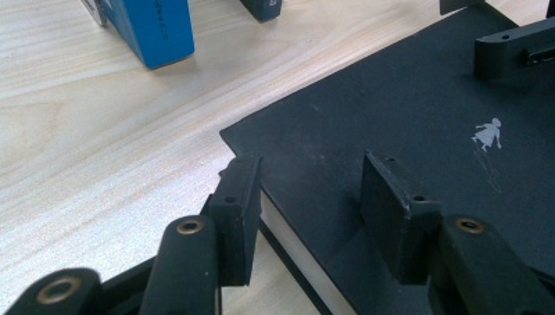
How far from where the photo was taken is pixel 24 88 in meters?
0.150

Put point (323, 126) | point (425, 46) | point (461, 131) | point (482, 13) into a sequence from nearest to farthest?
point (323, 126) → point (461, 131) → point (425, 46) → point (482, 13)

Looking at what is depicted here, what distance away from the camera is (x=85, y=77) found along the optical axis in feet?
0.522

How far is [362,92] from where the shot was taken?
0.134m

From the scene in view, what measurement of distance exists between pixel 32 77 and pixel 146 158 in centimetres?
7.4

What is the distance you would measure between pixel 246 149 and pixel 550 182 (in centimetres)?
13.4

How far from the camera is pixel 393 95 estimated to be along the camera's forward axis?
0.139 metres

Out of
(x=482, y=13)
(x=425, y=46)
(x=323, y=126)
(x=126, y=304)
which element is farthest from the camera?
(x=482, y=13)

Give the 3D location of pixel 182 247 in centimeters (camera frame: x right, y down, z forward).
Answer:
(-1.9, 1.8, 6.2)

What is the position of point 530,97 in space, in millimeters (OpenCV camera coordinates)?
(142, -33, 164)

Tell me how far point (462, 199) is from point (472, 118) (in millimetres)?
53

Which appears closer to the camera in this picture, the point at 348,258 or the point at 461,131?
the point at 348,258

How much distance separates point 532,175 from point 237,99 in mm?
147

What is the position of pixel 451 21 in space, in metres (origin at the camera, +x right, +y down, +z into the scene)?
(0.108, -0.084, 0.183)

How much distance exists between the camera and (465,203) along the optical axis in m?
0.111

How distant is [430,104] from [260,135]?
90 mm

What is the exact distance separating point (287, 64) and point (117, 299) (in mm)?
161

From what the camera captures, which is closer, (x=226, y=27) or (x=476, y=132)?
(x=476, y=132)

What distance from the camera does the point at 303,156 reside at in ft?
0.341

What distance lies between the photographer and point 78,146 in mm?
142

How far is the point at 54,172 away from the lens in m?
0.135

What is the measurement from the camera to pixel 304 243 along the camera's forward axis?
9.0cm
